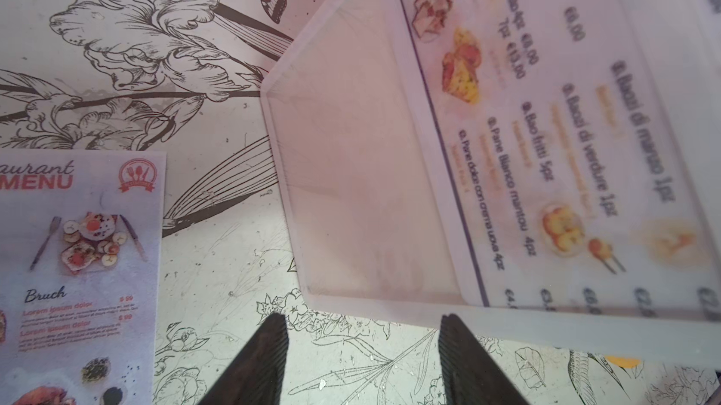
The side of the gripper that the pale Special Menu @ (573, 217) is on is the right.
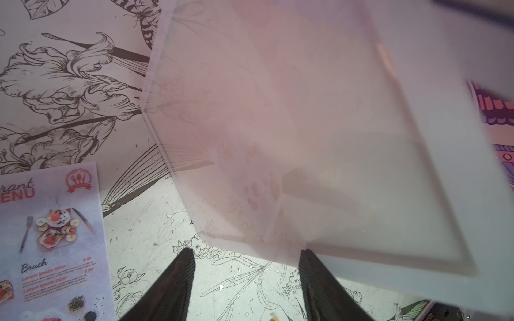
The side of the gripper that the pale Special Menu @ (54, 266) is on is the left.
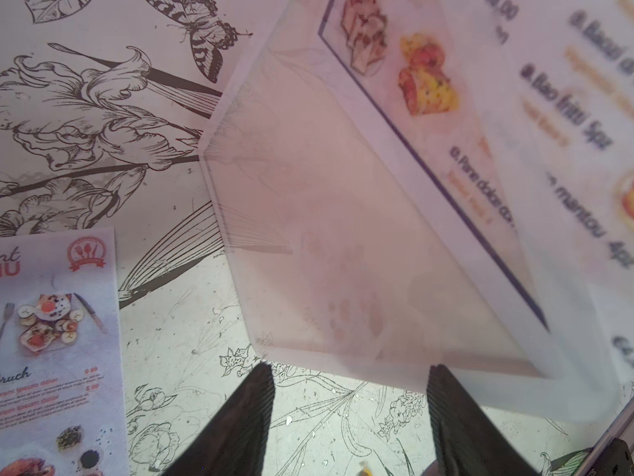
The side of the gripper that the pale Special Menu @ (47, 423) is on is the left.
